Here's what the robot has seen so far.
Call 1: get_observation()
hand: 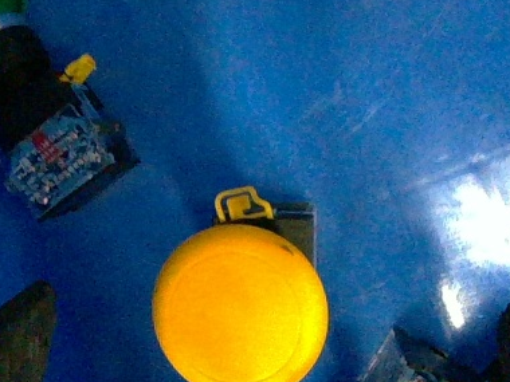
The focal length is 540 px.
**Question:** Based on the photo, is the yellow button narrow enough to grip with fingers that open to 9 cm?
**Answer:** Yes

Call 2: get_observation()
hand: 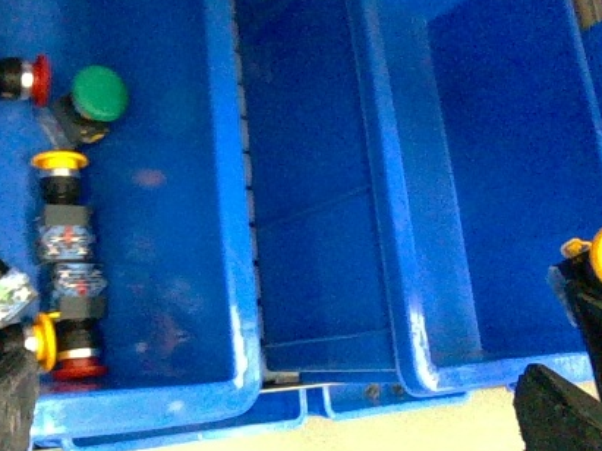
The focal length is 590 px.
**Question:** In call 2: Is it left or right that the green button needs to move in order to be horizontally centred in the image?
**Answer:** Right

